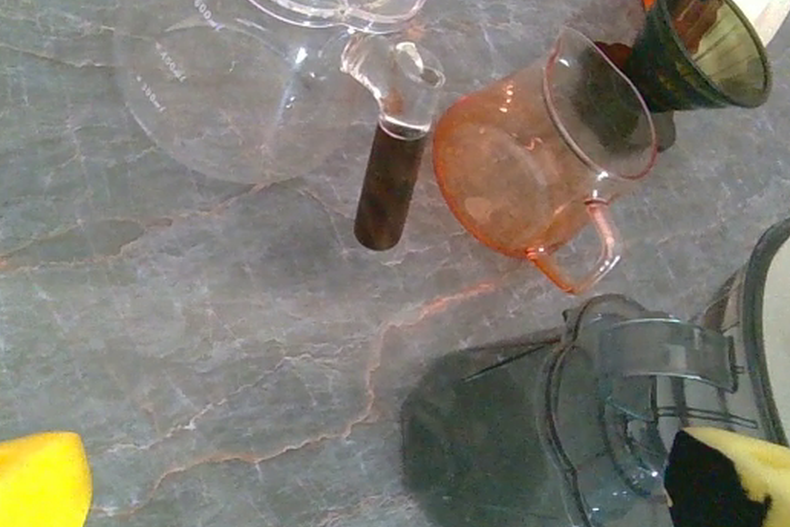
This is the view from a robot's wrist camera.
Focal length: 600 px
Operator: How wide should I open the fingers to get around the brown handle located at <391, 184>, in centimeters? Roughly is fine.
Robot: about 2 cm
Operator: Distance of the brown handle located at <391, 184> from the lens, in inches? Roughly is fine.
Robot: about 10 in
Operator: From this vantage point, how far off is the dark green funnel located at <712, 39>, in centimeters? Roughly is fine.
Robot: about 43 cm
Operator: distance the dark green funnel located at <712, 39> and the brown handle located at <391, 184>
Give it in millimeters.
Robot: about 325 mm
